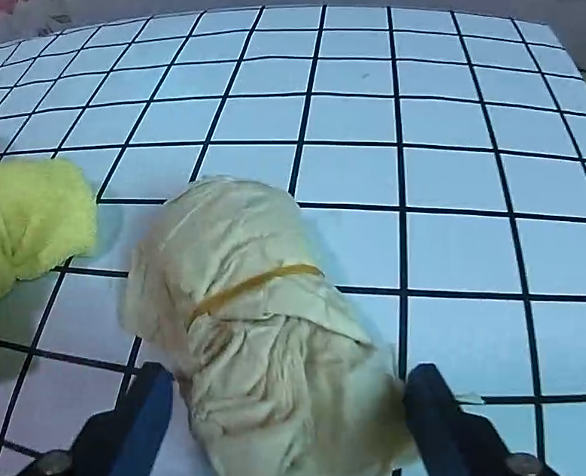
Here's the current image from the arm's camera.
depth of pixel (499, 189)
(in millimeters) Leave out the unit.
182

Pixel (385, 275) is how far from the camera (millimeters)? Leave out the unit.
162

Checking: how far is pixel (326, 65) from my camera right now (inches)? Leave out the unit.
9.8

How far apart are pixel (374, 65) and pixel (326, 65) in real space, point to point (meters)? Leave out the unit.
0.028

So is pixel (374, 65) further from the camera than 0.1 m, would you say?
Yes

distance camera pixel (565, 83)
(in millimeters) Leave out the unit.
229

